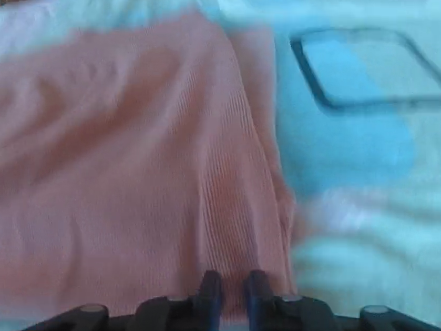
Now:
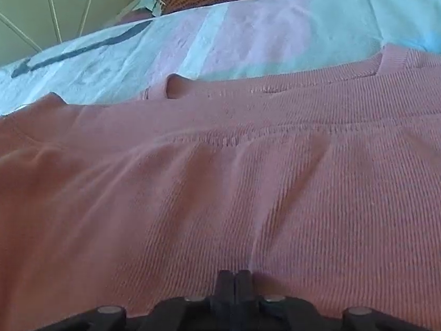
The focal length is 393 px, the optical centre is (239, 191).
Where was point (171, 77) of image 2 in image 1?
out of view
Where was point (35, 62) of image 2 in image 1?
out of view
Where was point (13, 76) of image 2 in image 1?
out of view
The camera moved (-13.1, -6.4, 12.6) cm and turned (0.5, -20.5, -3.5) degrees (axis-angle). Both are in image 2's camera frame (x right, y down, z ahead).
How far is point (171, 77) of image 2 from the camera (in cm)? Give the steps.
In image 1: out of view, so can't triangulate
Depth by eye ≈ 30.7 cm
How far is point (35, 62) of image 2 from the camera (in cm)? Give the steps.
In image 1: out of view, so can't triangulate
Depth by eye ≈ 52.1 cm
